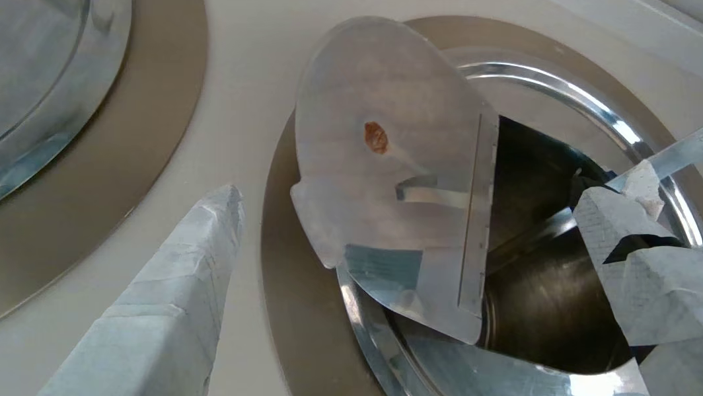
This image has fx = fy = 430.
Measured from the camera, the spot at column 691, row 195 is 27.5 centimetres away.
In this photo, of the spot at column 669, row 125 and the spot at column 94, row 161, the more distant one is the spot at column 669, row 125.
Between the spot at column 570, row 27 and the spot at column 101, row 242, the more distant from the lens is the spot at column 570, row 27.
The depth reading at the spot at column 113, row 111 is 18.7 centimetres.
